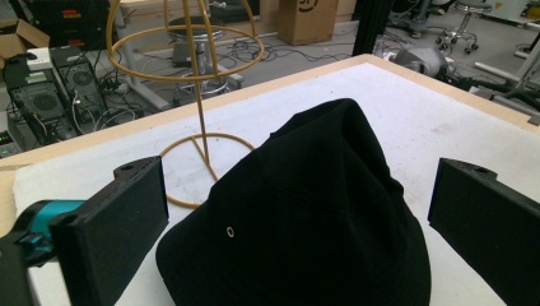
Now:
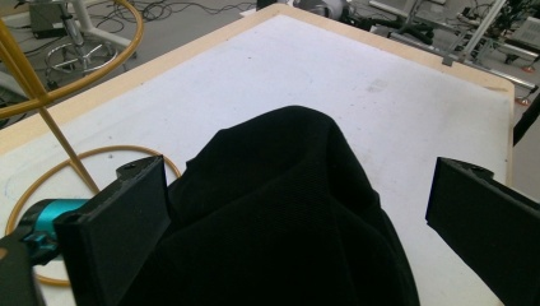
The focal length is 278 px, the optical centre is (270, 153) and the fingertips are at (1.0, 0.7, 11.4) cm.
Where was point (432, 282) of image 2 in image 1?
[449, 283]
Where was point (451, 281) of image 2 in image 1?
[469, 289]
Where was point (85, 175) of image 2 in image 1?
[199, 148]
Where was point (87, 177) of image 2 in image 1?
[200, 150]
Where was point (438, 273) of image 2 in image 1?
[458, 279]
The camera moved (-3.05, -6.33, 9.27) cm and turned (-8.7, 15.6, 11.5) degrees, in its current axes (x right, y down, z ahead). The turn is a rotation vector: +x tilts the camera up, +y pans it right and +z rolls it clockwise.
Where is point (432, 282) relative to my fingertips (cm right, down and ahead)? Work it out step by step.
In image 1: (449, 283)
Lens distortion: small
Without the rotation = (449, 283) rotated by (8.7, -15.6, -11.5) degrees = (365, 198)
Disparity in y = 198 - 282 = -84 px
Pixels from centre = 198 - 153 = 45 px
Depth = (focal length * move down - pixels from centre * move ahead) / disparity = (278 * (-6.33) - 45 * 9.27) / (-84) = (-1759.74 - 417.15) / (-84) = -2176.89 / (-84) = 25.9 cm
Right of the camera ≈ 15.3 cm
Down from the camera ≈ 12.3 cm
From the fingertips = (right, down, depth) - fingertips = (15.3, 12.3, 25.9) - (1.0, 0.7, 11.4) = (14.3, 11.6, 14.5) cm
Would the fingertips close on that exact spot? no
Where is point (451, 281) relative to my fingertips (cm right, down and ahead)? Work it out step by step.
In image 1: (469, 289)
Lens distortion: small
Without the rotation = (469, 289) rotated by (8.7, -15.6, -11.5) degrees = (380, 198)
Disparity in y = 198 - 281 = -83 px
Pixels from centre = 198 - 153 = 45 px
Depth = (focal length * move down - pixels from centre * move ahead) / disparity = (278 * (-6.33) - 45 * 9.27) / (-83) = (-1759.74 - 417.15) / (-83) = -2176.89 / (-83) = 26.2 cm
Right of the camera ≈ 17.3 cm
Down from the camera ≈ 12.3 cm
From the fingertips = (right, down, depth) - fingertips = (17.3, 12.3, 26.2) - (1.0, 0.7, 11.4) = (16.3, 11.6, 14.8) cm
Would the fingertips close on that exact spot? no
